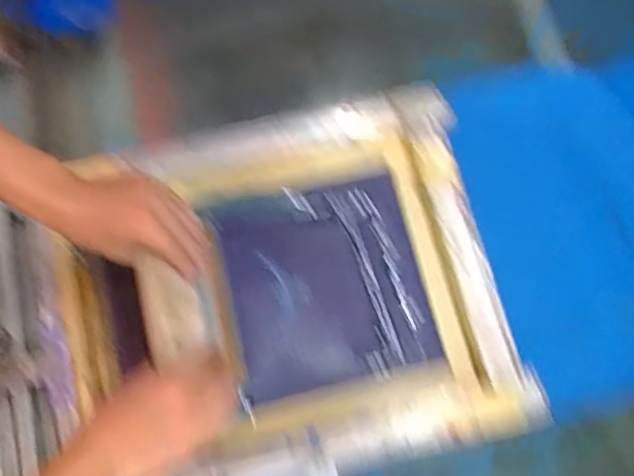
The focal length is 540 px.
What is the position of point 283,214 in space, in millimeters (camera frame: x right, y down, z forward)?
(-38, -26, 603)

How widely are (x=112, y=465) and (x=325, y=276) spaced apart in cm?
28.5

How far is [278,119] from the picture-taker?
2.049ft

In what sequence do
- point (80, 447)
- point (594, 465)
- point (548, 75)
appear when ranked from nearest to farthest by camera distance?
point (80, 447), point (594, 465), point (548, 75)

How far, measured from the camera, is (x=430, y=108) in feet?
2.059

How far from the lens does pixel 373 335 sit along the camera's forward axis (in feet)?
1.914

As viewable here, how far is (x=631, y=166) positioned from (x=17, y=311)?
0.763 m

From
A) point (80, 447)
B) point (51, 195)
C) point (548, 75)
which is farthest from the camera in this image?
point (548, 75)

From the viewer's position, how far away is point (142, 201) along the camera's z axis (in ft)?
1.515

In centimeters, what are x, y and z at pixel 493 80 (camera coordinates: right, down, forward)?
(22.4, -20.0, 71.0)

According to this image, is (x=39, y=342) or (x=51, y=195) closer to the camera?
(x=51, y=195)

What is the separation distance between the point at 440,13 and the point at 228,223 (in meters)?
0.414

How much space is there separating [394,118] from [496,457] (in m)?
0.404

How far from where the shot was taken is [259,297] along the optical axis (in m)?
0.594

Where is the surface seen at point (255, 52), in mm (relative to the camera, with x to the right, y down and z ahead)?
(-83, -246, 730)

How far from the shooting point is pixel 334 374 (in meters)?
0.579

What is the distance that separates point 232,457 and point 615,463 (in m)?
0.404

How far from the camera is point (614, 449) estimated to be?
1.889 ft

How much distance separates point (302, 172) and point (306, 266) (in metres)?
0.114

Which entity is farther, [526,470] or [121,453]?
[526,470]

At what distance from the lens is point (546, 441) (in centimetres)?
59.7

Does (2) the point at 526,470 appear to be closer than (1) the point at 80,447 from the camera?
No

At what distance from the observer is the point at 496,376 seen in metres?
0.561
